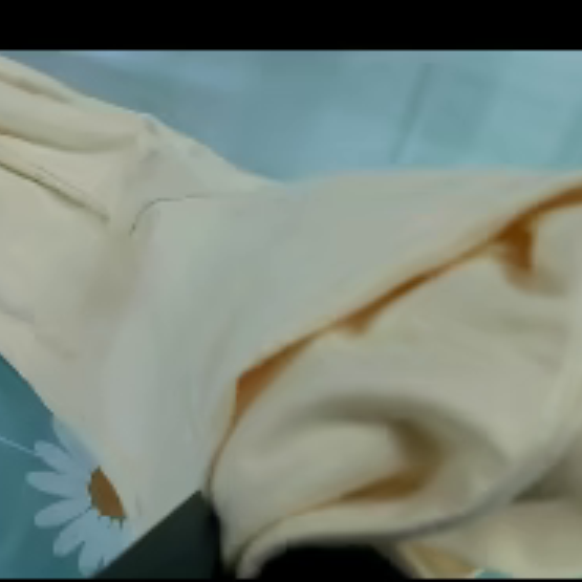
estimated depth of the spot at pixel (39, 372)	16.5 inches.
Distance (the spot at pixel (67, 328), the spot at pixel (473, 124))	9.8 inches.
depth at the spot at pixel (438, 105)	15.0 inches.
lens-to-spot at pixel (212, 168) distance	15.7 inches.
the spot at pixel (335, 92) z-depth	15.3 inches.
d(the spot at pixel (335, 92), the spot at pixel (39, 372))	9.1 inches.
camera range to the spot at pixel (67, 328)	16.3 inches.
